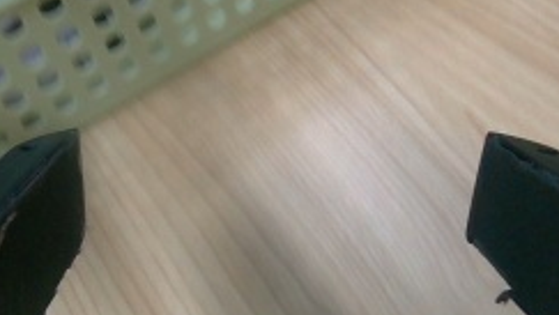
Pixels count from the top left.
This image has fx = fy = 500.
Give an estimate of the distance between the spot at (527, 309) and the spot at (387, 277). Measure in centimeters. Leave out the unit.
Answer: 9.8
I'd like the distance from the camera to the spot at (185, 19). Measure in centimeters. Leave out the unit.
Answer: 20.4
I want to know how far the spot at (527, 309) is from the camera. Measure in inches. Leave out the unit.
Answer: 3.3
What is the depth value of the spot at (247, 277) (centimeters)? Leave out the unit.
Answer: 18.3
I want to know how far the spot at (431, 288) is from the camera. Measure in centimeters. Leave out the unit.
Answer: 18.0
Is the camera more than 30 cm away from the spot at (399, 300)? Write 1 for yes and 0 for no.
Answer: 0
